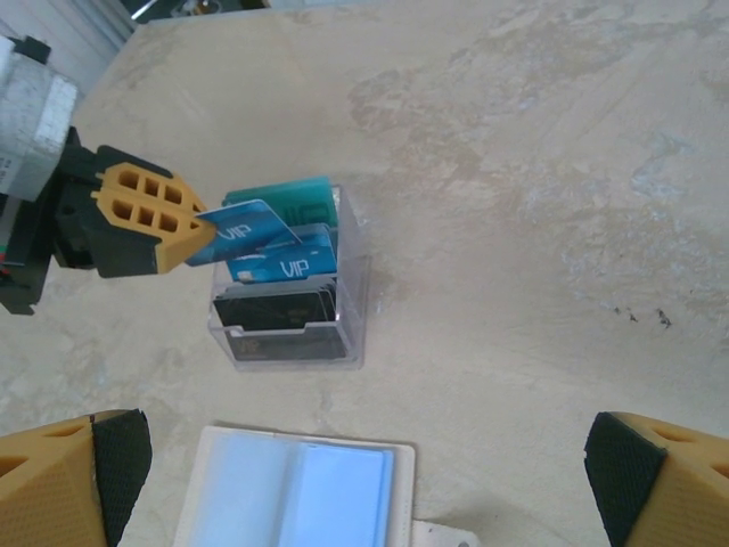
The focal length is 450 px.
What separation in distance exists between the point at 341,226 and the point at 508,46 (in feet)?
0.843

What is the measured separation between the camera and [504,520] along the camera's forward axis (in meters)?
0.251

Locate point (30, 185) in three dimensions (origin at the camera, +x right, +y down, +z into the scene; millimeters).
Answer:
(-135, -35, 182)

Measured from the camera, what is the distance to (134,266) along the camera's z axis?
24.7cm

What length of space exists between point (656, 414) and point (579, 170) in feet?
0.584

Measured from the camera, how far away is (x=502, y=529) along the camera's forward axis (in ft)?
0.817

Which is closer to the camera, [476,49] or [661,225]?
[661,225]

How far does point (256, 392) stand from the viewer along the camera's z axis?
34.0cm

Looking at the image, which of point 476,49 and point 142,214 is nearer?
point 142,214

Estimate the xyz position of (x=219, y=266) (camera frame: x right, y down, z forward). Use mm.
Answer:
(-112, -4, 352)

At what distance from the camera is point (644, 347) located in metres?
0.267

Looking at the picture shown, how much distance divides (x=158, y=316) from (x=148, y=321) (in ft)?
0.038

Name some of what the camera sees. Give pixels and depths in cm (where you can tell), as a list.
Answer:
- credit cards (299,202): 32.5 cm
- clear box (343,286)

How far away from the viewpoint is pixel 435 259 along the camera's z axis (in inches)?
13.44

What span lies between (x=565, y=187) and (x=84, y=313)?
455 millimetres

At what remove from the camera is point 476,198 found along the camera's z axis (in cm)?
35.4

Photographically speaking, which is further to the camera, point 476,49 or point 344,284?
point 476,49

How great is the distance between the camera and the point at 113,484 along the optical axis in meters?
0.084
